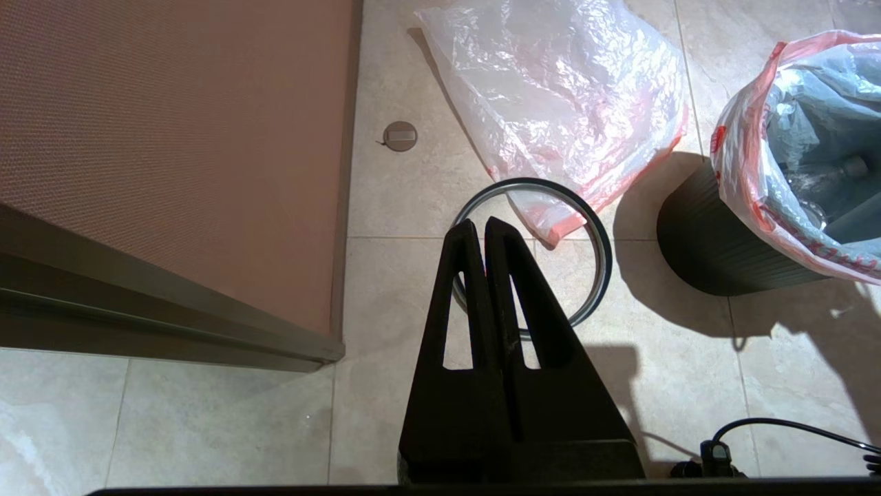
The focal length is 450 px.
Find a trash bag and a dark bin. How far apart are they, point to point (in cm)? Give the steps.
Trash bag: pixel (561, 71), depth ≈ 78.5 cm
Dark bin: pixel (720, 257), depth ≈ 60.1 cm
Offset in the image plane ≈ 36.5 cm
Depth offset = 78.5 - 60.1 = 18.4 cm
Distance = √(offset in the image plane² + depth offset²) = √(36.5² + 18.4²) = 40.9 cm
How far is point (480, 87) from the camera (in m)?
0.773
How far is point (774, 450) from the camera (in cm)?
65.3
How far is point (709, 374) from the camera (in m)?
0.682
